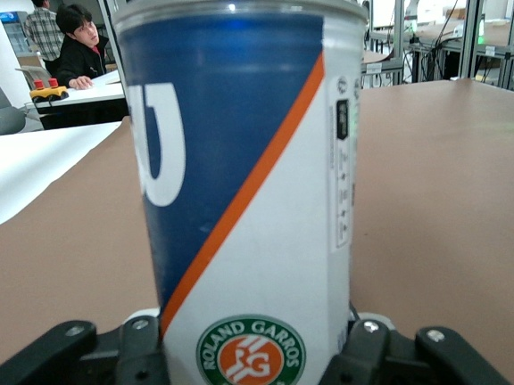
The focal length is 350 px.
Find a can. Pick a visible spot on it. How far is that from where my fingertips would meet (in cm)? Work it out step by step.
Where the fingertips would meet: pixel (266, 305), depth ≈ 16.4 cm
Can: pixel (243, 73), depth ≈ 7.6 cm
Ahead = object depth - fingertip depth = 7.6 - 16.4 = -8.8 cm
Right of the fingertips ≈ 0.0 cm
Down from the fingertips ≈ -8.5 cm
Total distance = √(ahead² + right² + down²) = √((-8.8)² + 0.0² + (-8.5)²) = 12.2 cm
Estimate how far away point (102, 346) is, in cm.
10.9
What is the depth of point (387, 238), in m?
0.435
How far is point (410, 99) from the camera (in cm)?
103.9
